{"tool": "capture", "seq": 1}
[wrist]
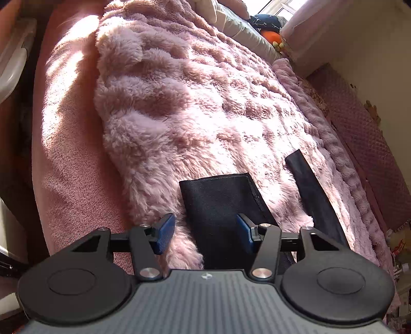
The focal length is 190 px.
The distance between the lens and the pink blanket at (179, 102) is 9 inches.
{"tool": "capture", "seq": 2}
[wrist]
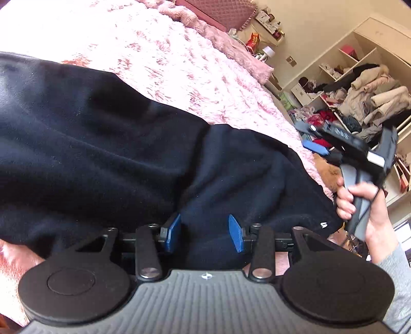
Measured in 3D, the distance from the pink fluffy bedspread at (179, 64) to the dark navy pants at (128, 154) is 11 inches.
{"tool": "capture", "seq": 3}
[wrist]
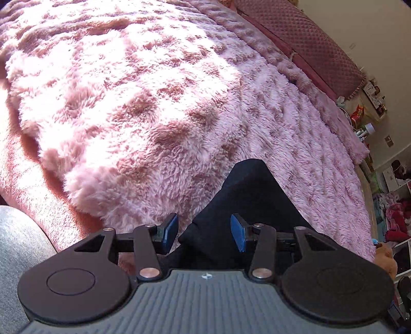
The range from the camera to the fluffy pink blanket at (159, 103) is 10 inches.
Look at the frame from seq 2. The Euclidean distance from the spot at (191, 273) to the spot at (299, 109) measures 102 inches.
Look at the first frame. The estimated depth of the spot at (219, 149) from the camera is 9 inches.
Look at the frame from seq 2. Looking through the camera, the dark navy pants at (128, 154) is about 6 inches away.
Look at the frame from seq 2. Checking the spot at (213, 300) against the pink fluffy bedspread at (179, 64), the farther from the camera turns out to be the pink fluffy bedspread at (179, 64).
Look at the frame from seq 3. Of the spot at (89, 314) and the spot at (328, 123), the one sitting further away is the spot at (328, 123).
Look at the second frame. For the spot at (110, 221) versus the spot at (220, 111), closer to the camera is the spot at (110, 221).
